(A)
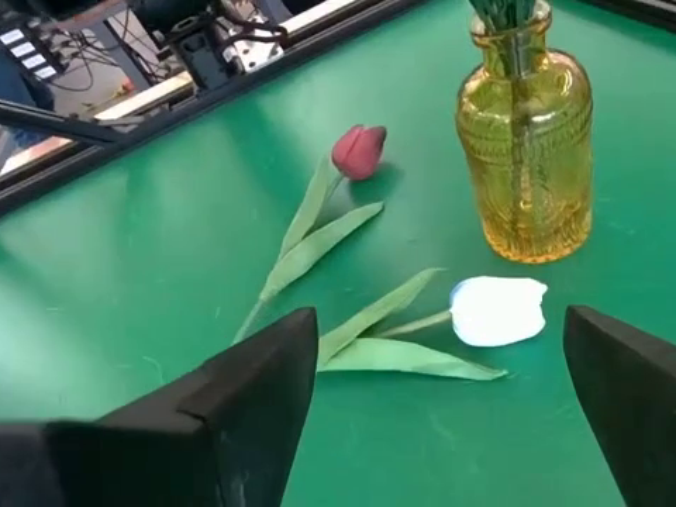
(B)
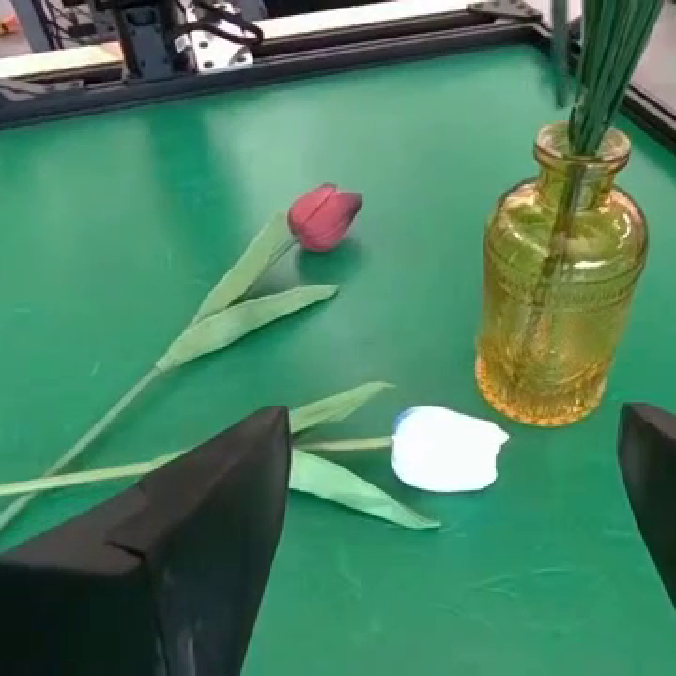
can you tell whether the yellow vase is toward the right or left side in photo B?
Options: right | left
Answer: right
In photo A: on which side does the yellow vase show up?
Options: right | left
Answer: right
